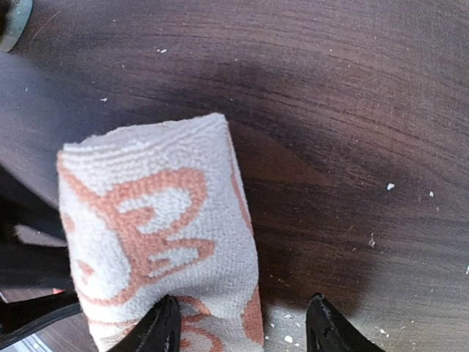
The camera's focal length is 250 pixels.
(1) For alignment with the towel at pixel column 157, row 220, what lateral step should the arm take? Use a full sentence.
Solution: In the left-right direction, the towel at pixel column 157, row 220 is displaced from the claw by 2.1 cm to the left.
